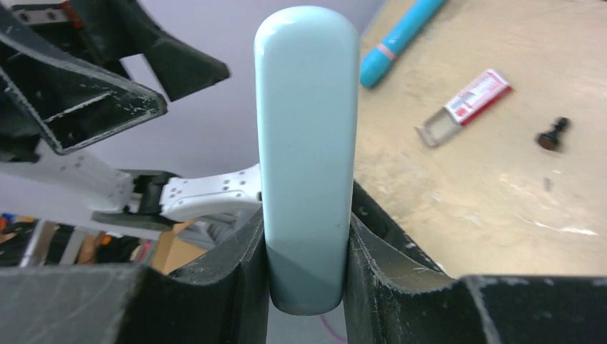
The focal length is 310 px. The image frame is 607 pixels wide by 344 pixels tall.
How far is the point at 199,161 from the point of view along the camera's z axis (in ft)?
2.284

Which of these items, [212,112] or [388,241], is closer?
[388,241]

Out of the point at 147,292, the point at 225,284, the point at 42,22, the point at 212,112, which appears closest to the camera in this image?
the point at 147,292

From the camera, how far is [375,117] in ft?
1.717

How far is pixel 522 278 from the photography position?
1.28 inches

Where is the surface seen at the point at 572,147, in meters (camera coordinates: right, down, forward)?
(0.259, -0.028, 0.302)

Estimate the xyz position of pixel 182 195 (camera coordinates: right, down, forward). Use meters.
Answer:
(-0.195, 0.029, 0.477)

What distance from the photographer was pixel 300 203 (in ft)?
0.303

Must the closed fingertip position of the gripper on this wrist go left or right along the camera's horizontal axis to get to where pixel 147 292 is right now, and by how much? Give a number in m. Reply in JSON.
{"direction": "left", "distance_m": 0.018}

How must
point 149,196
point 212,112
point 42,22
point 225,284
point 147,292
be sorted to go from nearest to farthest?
1. point 147,292
2. point 225,284
3. point 42,22
4. point 149,196
5. point 212,112

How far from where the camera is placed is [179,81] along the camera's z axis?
288 millimetres

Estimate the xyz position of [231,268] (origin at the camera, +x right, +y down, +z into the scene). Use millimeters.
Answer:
(-19, 22, 74)

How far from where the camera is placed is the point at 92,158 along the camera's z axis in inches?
16.66

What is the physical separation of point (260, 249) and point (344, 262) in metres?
0.028

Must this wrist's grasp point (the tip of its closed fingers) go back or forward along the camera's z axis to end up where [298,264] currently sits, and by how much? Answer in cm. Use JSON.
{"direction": "back", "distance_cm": 4.6}

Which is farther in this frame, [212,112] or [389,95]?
[212,112]

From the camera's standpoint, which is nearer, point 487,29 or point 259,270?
point 259,270

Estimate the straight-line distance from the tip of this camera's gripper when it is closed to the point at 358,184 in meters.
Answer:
0.365

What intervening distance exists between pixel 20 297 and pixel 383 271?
0.212 ft

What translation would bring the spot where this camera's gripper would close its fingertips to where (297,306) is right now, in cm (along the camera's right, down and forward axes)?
(-0.2, 2.0, -3.8)

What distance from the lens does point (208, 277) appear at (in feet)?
0.218

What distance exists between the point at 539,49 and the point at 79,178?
1.934 feet

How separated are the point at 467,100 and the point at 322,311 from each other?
36.6 cm

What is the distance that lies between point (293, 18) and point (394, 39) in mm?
486

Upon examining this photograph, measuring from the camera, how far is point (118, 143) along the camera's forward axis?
2.009 ft

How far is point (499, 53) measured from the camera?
0.390 metres

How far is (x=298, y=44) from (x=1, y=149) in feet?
1.205
